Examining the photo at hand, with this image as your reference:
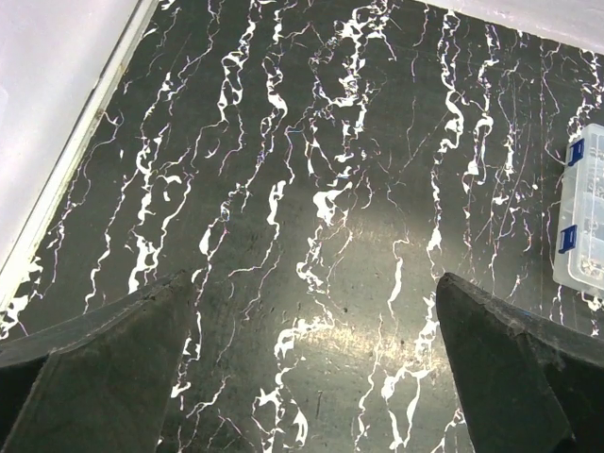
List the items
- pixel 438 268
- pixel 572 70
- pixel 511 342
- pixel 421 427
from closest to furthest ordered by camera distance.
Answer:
pixel 511 342 < pixel 421 427 < pixel 438 268 < pixel 572 70

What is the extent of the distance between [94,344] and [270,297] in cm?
30.9

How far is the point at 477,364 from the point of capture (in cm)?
10.9

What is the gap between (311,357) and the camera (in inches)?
14.98

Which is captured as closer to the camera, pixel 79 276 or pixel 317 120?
pixel 79 276

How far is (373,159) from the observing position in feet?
1.52

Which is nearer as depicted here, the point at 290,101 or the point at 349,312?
the point at 349,312

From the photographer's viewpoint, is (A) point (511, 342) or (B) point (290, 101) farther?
(B) point (290, 101)

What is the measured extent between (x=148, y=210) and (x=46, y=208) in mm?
97

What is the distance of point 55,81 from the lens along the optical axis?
0.44m

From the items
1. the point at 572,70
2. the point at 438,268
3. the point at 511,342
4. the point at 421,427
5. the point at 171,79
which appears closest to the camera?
the point at 511,342

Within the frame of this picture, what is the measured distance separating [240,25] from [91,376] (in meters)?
0.51

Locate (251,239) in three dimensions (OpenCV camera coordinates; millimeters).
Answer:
(-50, 13, 416)

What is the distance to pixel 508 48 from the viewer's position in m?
0.56

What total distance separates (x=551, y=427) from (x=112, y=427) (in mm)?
97

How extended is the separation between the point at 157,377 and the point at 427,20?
0.59 meters

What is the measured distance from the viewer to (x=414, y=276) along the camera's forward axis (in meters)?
0.42

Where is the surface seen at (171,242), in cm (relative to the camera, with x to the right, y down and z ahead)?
(-12.8, 1.5, 40.7)

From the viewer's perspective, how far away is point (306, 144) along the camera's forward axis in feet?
1.52

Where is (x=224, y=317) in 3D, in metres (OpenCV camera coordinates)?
(-0.072, 0.085, 0.385)

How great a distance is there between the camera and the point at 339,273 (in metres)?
0.41

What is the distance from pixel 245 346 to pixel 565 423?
1.083 feet

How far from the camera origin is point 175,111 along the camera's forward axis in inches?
18.15
